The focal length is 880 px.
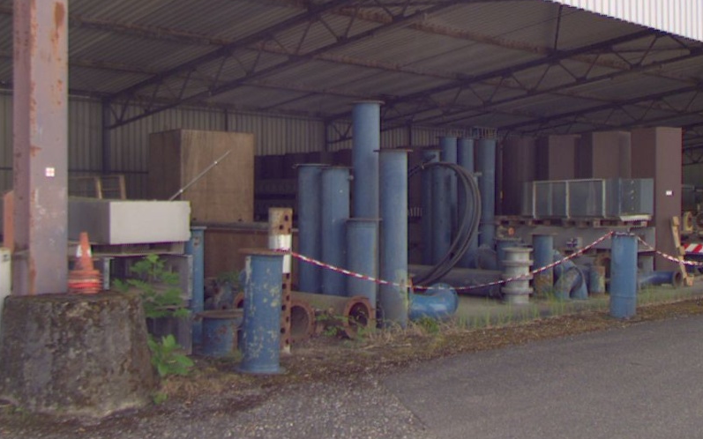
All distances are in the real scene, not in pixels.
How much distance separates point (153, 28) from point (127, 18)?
703 millimetres

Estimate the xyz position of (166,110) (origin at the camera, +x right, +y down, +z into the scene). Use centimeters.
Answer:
(-504, -286, 2363)

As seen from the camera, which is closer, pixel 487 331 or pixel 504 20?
pixel 487 331

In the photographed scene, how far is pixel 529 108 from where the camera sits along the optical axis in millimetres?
29663

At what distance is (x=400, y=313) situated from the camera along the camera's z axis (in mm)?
9695

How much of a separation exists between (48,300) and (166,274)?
7.75 ft

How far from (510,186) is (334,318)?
379 inches

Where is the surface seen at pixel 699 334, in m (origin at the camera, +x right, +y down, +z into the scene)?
(3.75, 1.20, 9.62)

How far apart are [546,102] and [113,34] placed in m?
16.2

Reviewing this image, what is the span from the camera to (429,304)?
394 inches

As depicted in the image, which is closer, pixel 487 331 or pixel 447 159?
pixel 487 331

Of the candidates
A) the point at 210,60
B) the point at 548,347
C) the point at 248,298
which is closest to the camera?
the point at 248,298

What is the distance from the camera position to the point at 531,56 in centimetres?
2211

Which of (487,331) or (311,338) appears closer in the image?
(311,338)

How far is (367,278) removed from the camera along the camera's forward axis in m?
9.45

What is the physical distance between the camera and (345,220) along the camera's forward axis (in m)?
9.78

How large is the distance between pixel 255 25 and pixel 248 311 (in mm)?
11209

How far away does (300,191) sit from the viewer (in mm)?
10171

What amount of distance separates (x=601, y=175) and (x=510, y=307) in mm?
6117

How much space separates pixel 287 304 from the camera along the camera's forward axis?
26.7 ft

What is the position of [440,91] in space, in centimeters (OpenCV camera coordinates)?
(261, -363, 2573)

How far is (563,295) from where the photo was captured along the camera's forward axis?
483 inches

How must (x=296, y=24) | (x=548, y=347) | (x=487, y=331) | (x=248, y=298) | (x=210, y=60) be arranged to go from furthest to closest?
(x=210, y=60), (x=296, y=24), (x=487, y=331), (x=548, y=347), (x=248, y=298)
